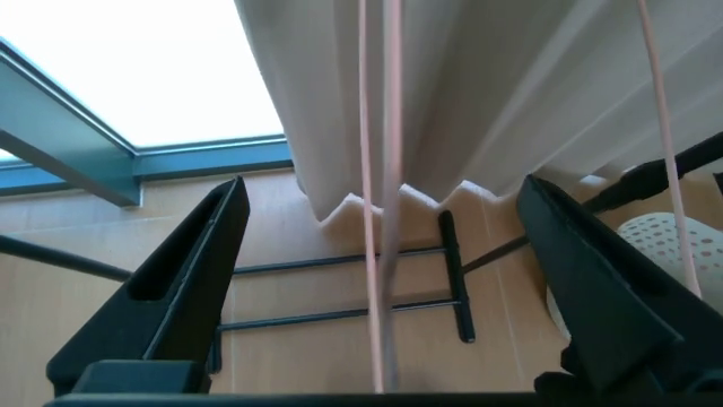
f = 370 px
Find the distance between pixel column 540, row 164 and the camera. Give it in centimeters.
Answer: About 97.5 centimeters from the camera.
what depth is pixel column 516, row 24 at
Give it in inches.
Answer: About 20.6 inches from the camera.
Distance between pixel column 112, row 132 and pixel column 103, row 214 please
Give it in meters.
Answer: The distance is about 0.288 meters.
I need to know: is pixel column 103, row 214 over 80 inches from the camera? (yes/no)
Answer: No
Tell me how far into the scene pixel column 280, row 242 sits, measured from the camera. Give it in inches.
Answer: Somewhere near 46.9 inches.
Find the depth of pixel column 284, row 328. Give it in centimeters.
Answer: That's 111.1 centimeters.
